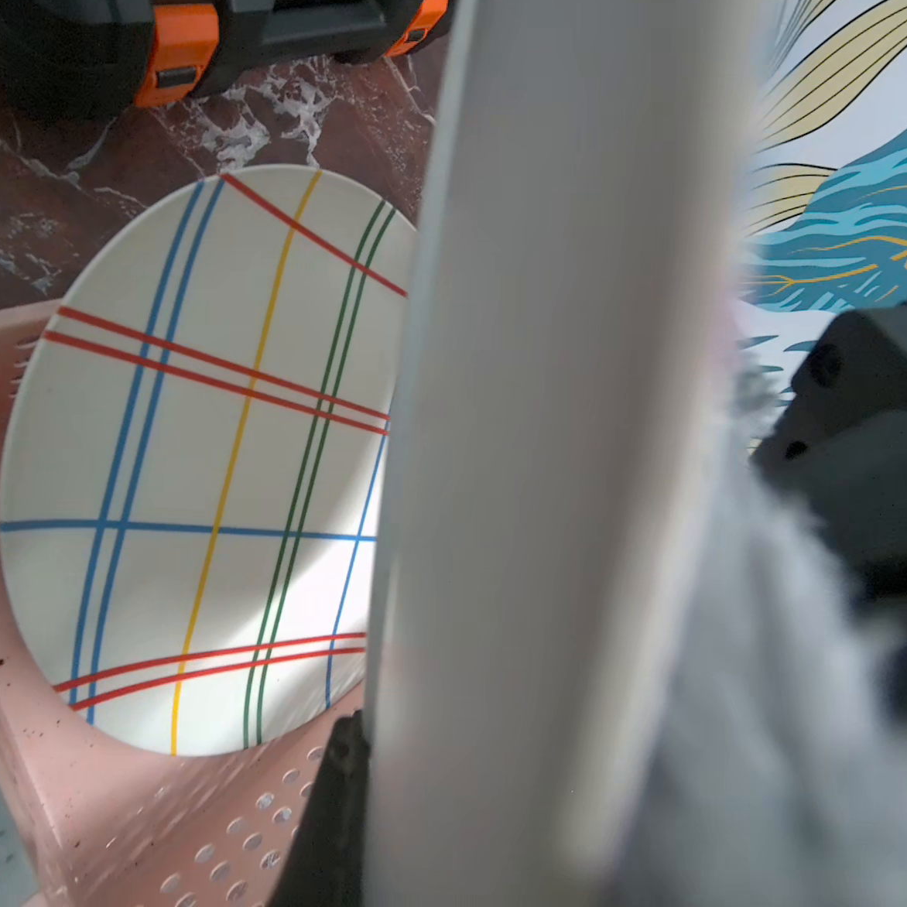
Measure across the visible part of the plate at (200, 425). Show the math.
Physical span ≈ 21.7 cm
Opposite edges: (160, 752), (229, 173)
Span in the image = √((229 − 160)² + (752 − 173)²) = 583 px
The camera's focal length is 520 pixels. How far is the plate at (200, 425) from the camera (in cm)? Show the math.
Depth = focal length × physical span / span in the image = 520 × 21.7 / 583 = 19.4 cm
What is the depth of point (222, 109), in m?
0.325
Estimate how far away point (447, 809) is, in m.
0.065
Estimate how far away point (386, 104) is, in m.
0.426
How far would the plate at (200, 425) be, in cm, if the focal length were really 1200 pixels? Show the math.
Depth = focal length × physical span / span in the image = 1200 × 21.7 / 583 = 44.7 cm
